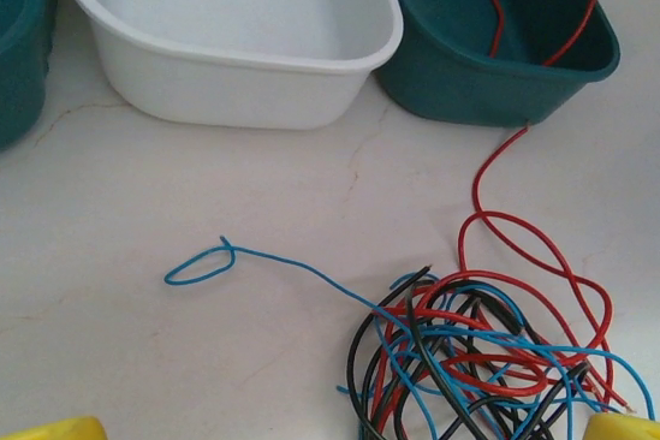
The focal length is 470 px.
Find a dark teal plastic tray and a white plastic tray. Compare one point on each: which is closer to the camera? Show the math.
Dark teal plastic tray: pixel (3, 15), depth ~ 25.1 cm
White plastic tray: pixel (230, 51), depth ~ 20.7 cm
Comparison: 20.7 < 25.1
Closer: white plastic tray
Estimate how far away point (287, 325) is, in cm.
23.0
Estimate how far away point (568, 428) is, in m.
0.248
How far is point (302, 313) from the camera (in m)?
0.235
